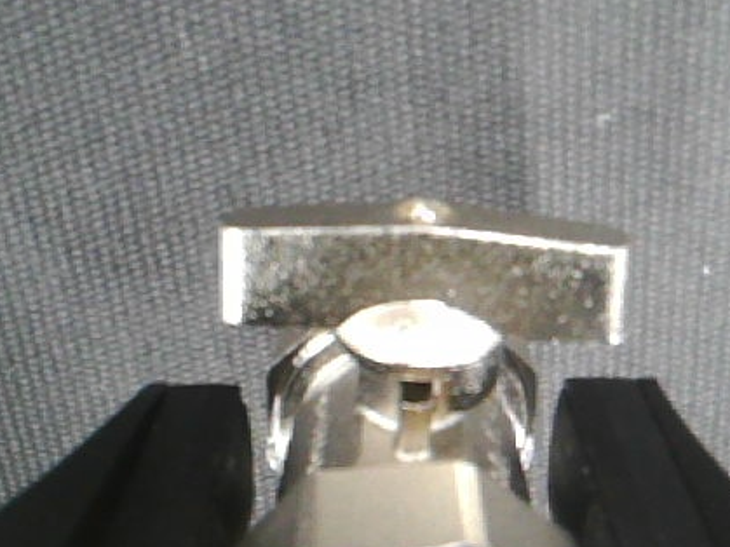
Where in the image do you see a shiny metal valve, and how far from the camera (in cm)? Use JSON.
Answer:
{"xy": [424, 272], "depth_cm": 10.0}

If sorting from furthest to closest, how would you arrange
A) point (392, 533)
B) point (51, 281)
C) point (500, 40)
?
point (51, 281) > point (500, 40) > point (392, 533)

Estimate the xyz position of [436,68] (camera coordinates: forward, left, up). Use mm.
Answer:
(139, -12, 34)

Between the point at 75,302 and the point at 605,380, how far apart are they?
10.0cm

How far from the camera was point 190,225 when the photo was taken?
0.504 ft

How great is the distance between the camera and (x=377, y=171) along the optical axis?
0.148m

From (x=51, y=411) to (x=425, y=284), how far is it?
0.332 ft

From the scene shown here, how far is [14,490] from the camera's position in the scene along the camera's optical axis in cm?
18.0

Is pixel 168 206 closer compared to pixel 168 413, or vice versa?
pixel 168 413

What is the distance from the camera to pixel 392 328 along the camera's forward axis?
0.101 metres

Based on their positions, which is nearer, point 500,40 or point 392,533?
point 392,533

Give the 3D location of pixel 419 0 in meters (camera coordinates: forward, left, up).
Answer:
(0.134, -0.009, 0.044)

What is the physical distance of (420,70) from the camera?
14.0cm

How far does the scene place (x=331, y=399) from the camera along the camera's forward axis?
103 mm

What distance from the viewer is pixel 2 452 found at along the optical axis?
0.577ft

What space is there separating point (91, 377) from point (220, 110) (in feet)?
0.195

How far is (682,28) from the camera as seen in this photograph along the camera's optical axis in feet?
0.442
